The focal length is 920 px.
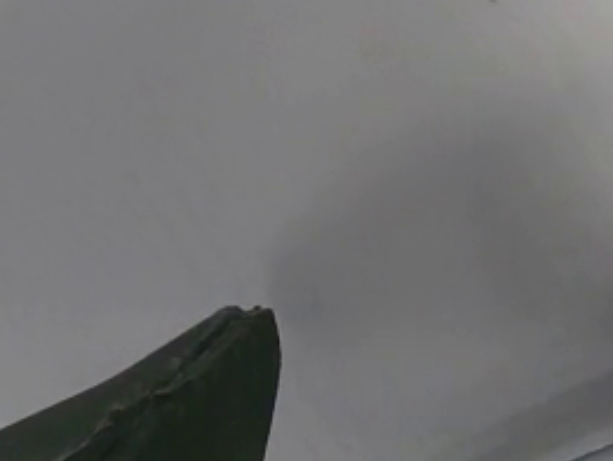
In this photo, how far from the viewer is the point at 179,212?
160mm

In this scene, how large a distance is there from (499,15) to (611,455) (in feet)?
0.251

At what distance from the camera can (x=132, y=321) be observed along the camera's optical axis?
0.555ft

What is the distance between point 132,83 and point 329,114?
3.3 centimetres

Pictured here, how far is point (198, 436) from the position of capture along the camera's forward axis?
0.116 metres

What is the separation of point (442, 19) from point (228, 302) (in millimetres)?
61

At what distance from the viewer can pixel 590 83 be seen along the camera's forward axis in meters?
0.135

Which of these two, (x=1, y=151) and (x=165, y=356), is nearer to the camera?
(x=165, y=356)

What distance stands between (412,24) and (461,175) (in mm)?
25

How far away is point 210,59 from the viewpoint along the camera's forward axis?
5.93 inches

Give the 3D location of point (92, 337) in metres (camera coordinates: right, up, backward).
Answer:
(-0.037, -0.019, -0.172)

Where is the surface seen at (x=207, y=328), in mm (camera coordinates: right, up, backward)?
(-13, -14, -134)

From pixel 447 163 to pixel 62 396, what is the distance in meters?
0.084

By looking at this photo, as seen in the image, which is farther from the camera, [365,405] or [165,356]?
[365,405]

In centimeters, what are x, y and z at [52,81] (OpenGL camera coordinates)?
(-4.1, 2.4, -15.9)

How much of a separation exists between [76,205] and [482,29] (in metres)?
0.075

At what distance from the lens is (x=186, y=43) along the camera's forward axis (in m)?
0.151

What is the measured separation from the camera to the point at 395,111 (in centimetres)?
14.5

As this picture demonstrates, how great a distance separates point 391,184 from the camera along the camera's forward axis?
149mm

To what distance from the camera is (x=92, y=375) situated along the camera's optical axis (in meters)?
0.175
